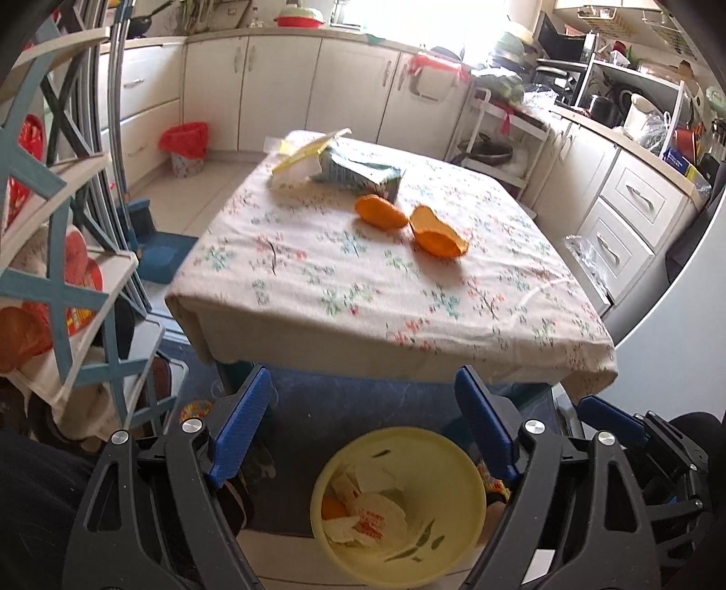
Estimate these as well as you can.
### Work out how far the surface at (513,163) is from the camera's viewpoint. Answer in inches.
41.6 inches.

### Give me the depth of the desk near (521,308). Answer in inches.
10.0 inches.

